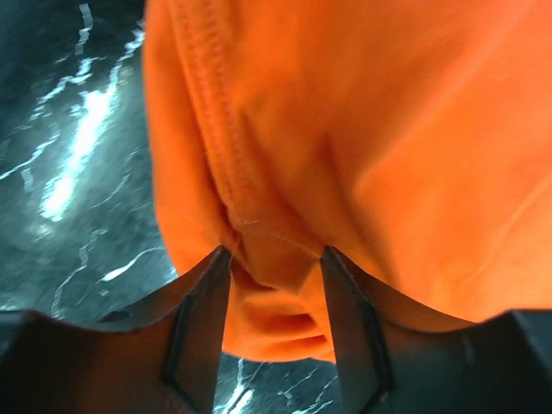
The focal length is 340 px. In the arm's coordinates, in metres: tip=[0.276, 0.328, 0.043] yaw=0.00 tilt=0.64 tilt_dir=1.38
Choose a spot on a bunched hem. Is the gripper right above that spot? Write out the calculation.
Bunched hem: pixel (260, 237)
Going straight down, the gripper lands at: (274, 251)
Gap right in the image: about -0.007 m
Gap up in the image: about 0.007 m
Image right, in the arm's axes = (cos(yaw), sin(yaw)) = (cos(0.00), sin(0.00)) = (1.000, 0.000)
Image up, in the arm's axes = (-sin(yaw), cos(yaw)) = (0.000, 1.000)
Move = gap right * image right + gap up * image up = -0.007 * (1.000, 0.000) + 0.007 * (0.000, 1.000) = (-0.007, 0.007) m
Goal = tip + move = (0.276, 0.328) + (-0.007, 0.007) = (0.269, 0.335) m
Distance to move = sqrt((-0.007)^2 + 0.007^2) = 0.010 m
Lined up (within 0.02 m)? 0.010 < 0.02, so yes
